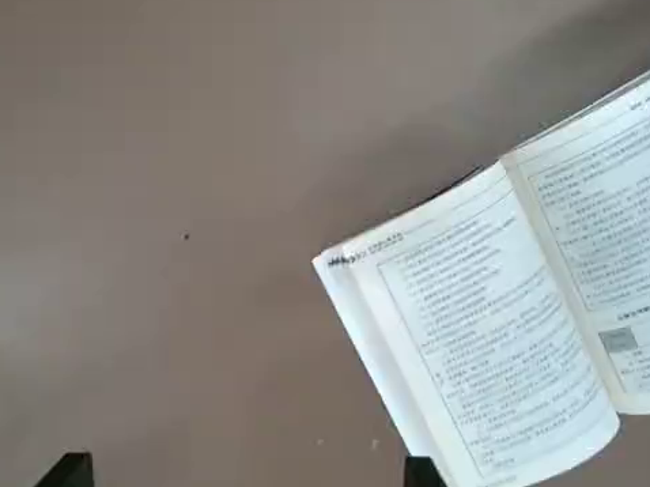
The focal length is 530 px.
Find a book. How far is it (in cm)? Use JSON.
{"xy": [524, 310], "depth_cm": 39.1}
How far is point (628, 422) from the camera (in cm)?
45.0
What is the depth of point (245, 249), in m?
0.402
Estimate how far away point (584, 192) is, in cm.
39.5
